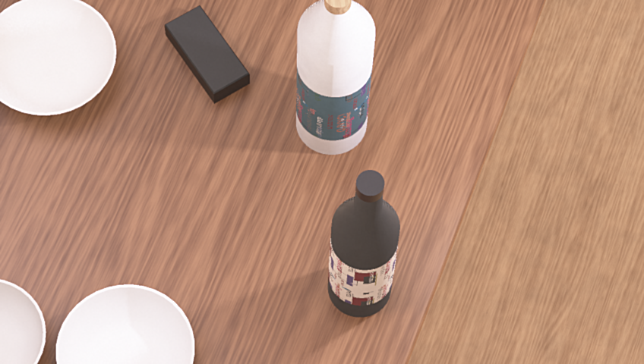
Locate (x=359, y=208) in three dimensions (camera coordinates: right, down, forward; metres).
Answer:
(0.040, 0.029, 1.965)

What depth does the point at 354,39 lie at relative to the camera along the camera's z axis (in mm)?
2053

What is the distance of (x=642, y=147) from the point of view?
3.187m

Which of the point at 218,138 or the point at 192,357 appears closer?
the point at 192,357

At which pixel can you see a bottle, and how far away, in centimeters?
(333, 75), 208.9 centimeters

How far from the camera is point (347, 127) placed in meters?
2.218

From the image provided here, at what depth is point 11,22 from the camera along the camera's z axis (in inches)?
91.18

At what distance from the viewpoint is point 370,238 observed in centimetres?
200.1

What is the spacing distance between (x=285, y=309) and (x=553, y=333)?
955mm

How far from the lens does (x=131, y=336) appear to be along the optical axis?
2170mm

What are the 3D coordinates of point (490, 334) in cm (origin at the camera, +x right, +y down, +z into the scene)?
(27.7, 25.2, 303.9)

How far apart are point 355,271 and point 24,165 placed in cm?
46.5

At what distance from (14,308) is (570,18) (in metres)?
1.450

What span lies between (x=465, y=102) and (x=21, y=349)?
0.626 meters

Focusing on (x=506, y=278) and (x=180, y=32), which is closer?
(x=180, y=32)

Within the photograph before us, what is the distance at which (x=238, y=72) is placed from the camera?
2290 mm

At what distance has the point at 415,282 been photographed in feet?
7.249

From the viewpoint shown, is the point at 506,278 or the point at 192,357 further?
the point at 506,278
